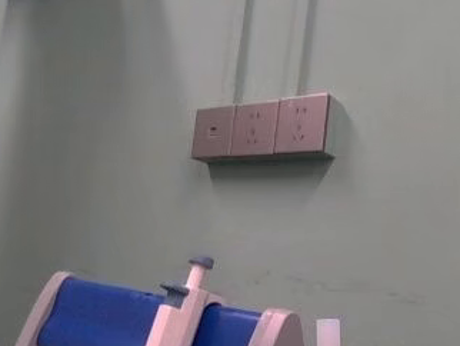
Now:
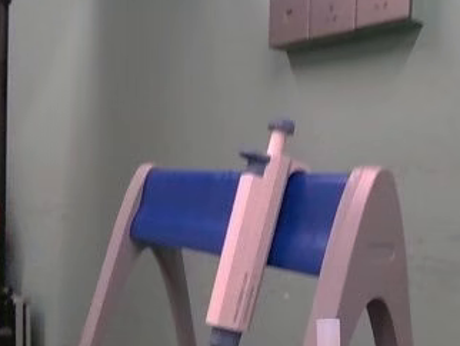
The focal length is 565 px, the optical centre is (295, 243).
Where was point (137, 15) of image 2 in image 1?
[63, 106]
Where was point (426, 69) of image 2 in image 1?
[334, 197]
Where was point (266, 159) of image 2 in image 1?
[185, 292]
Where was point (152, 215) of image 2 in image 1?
[63, 324]
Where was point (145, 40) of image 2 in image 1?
[67, 131]
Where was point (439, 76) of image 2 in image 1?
[345, 205]
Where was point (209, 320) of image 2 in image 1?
out of view
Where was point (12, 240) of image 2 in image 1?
out of view
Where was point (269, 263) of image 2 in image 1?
out of view
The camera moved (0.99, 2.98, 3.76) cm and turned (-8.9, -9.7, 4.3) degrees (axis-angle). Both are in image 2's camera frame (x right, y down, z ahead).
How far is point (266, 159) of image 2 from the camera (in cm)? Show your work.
Same point in image 1: (185, 292)
Lens distortion: small
With the camera's turn undone = (185, 292) rotated by (8.9, 9.7, -4.3) degrees = (283, 208)
Disparity in y = 208 − 159 = 49 px
Pixels from centre = 208 − 243 = -35 px
Depth = (focal length × move down − pixels from centre × move ahead) ÷ disparity = (565 × 2.98 − (-35) × 3.76) ÷ 49 = (1683.7 − (-131.6)) ÷ 49 = 1815.3 ÷ 49 = 37.0 cm
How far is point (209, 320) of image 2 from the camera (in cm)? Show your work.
Same point in image 1: out of view, so can't triangulate
Depth ≈ 36.3 cm
